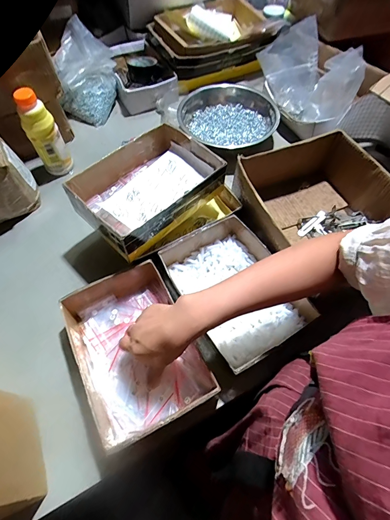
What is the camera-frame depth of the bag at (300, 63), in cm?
80.9
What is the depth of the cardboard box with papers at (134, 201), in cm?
58.9
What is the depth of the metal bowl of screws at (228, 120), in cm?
79.8
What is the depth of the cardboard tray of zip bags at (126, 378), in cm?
49.7
